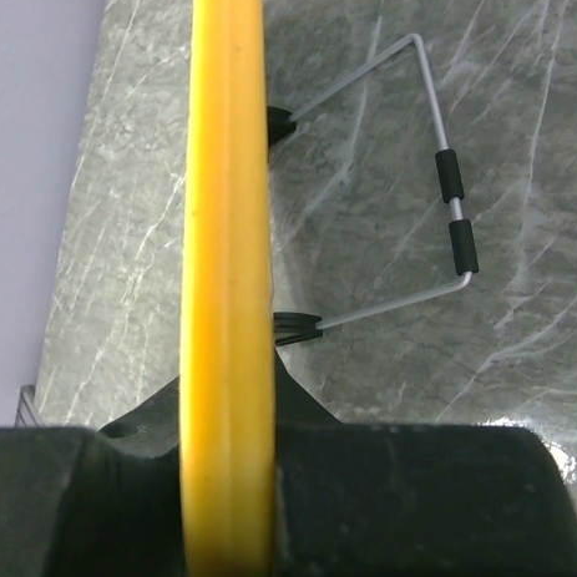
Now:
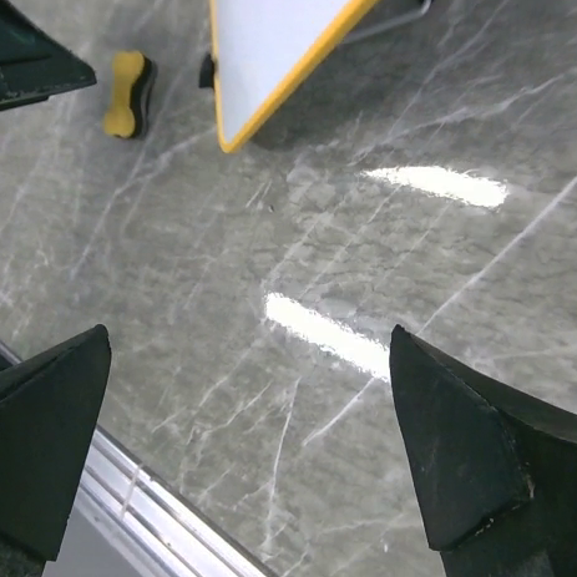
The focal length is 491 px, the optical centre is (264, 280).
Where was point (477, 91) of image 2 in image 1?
[547, 403]
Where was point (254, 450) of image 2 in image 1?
out of view
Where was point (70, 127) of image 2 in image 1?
[137, 305]
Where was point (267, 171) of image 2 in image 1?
hidden
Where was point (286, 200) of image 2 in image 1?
hidden
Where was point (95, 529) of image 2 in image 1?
out of view
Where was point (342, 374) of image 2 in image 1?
out of view
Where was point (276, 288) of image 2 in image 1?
hidden
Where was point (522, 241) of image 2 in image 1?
out of view
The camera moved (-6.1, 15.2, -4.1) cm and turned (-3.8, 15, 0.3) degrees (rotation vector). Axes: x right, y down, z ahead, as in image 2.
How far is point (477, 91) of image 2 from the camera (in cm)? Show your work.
Match in image 1: (547, 403)
Lens distortion: small
Without the rotation = (547, 403) rotated by (3.8, -15, -0.3) degrees = (393, 357)
Disparity in y = 357 - 91 = 266 px
Pixels from centre = 357 - 280 = 77 px
Depth = (focal length × move down - pixels from centre × move ahead) / disparity = (491 × 15.2 - 77 × (-4.1)) / 266 = (7463.2 - (-315.7)) / 266 = 7778.9 / 266 = 29.2 cm
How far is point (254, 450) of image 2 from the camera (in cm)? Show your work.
Match in image 1: out of view, so can't triangulate
Depth ≈ 37.7 cm
